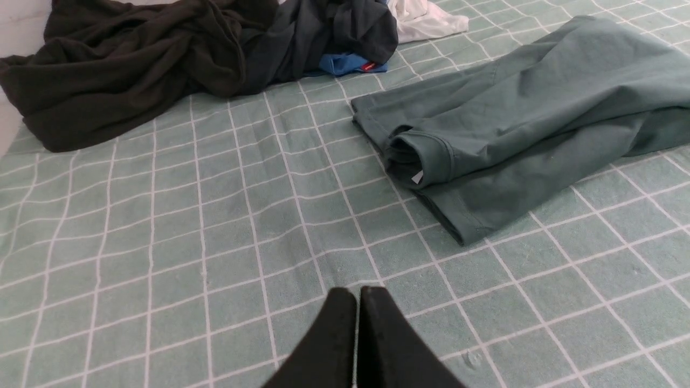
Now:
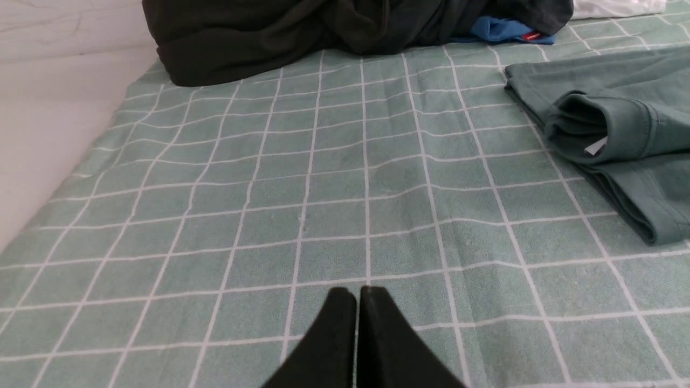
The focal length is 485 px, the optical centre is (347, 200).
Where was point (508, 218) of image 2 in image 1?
[366, 242]
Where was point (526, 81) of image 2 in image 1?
[367, 115]
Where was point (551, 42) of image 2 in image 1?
[384, 69]
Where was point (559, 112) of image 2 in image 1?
[391, 147]
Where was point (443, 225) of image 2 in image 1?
[319, 258]
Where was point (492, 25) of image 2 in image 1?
[335, 60]
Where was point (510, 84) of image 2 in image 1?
[355, 118]
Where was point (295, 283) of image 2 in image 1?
[209, 332]
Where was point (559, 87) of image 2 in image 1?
[393, 116]
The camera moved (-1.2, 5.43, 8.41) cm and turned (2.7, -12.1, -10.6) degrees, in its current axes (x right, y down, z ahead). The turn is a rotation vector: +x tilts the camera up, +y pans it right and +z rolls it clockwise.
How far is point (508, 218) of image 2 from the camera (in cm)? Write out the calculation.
In image 1: (366, 242)
Lens distortion: small
With the camera's turn undone = (366, 242) rotated by (-2.7, 12.1, 10.6) degrees = (460, 279)
Shift in y = 279 - 218 = 61 px
Pixels from centre = 279 - 200 = 79 px
Depth = (focal length × move down - pixels from centre × move ahead) / shift = (485 × 5.43 - 79 × 8.41) / 61 = (2633.55 - 664.39) / 61 = 1969.16 / 61 = 32.3 cm
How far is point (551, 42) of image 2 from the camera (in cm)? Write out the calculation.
In image 1: (384, 69)
Lens distortion: small
With the camera's turn undone = (384, 69) rotated by (-2.7, 12.1, 10.6) degrees = (511, 107)
Shift in y = 107 - 42 = 65 px
Pixels from centre = 107 - 200 = -93 px
Depth = (focal length × move down - pixels from centre × move ahead) / shift = (485 × 5.43 - (-93) × 8.41) / 65 = (2633.55 - (-782.13)) / 65 = 3415.68 / 65 = 52.5 cm
